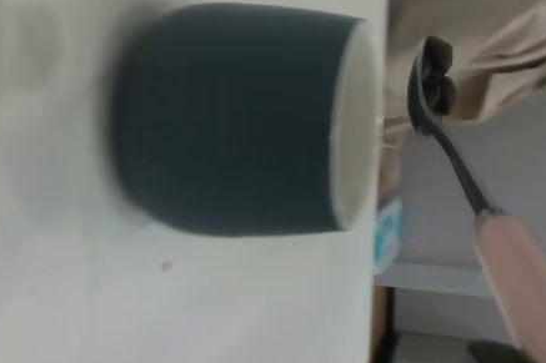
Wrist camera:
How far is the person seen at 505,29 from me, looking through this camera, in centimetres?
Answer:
105.0 centimetres
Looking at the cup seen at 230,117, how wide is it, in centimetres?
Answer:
11.4 centimetres
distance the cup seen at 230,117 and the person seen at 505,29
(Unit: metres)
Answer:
0.892 metres
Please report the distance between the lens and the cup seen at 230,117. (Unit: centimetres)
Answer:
26.3 centimetres
